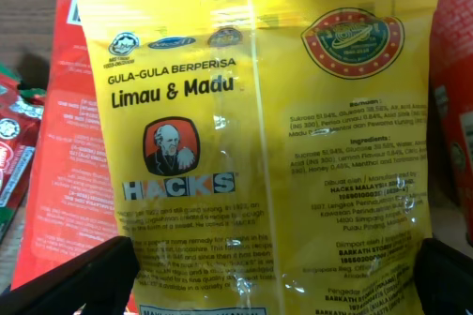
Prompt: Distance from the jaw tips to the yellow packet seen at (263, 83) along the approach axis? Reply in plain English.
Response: 1.3 centimeters ahead.

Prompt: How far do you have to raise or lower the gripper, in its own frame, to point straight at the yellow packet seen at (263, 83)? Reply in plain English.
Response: It's 5.0 centimeters up.

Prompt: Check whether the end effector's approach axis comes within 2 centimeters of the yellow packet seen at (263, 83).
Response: Nope

